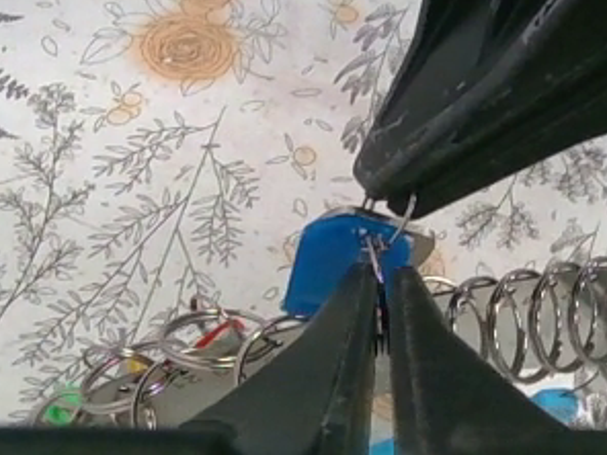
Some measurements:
Using depth, how far is the spot at x=27, y=392 from the spot at x=320, y=175? No need to be exact. Write numbers in words.
thirteen centimetres

Depth-wise, the spot at x=27, y=392 or the spot at x=304, y=443: which comes first?
the spot at x=304, y=443

Of the spot at x=548, y=298 and the spot at x=1, y=216, which has the smaller depth?
the spot at x=548, y=298

